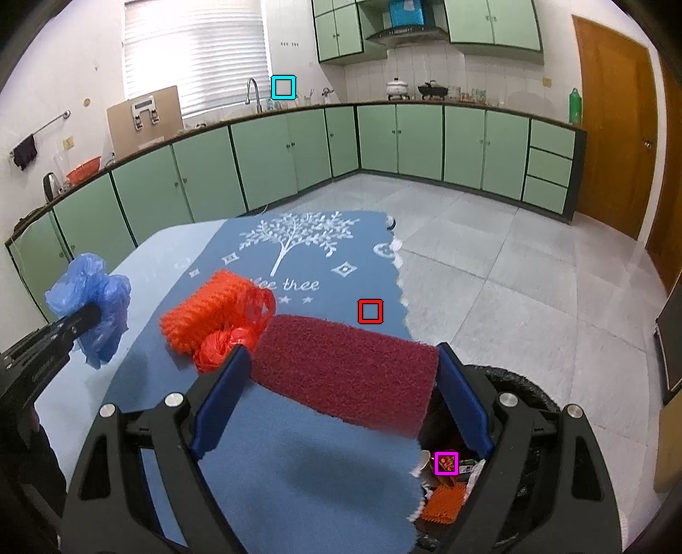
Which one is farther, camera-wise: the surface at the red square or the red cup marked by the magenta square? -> red cup marked by the magenta square
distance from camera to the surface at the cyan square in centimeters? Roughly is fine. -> 207
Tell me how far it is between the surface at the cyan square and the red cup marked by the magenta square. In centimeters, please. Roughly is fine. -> 296
